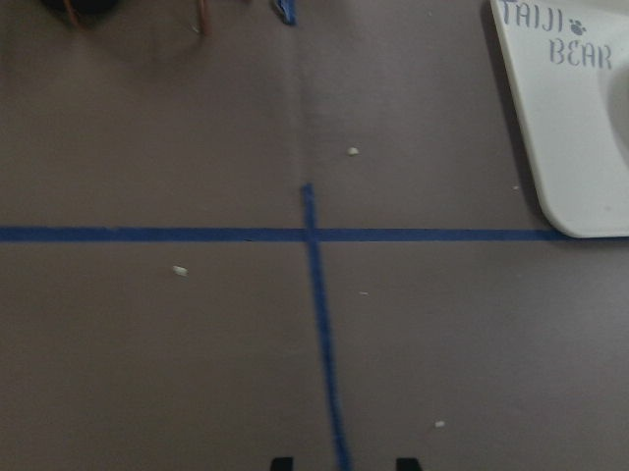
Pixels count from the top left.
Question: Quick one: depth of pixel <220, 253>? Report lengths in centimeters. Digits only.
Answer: 29.4

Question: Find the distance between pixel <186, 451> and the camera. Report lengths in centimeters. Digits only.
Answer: 26.5

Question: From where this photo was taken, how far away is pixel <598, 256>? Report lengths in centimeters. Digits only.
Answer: 40.9

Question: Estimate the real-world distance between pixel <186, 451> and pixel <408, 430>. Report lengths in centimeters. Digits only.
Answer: 14.5

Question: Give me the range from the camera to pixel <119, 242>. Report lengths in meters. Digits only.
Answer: 0.275

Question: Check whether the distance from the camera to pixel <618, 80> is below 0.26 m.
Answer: no

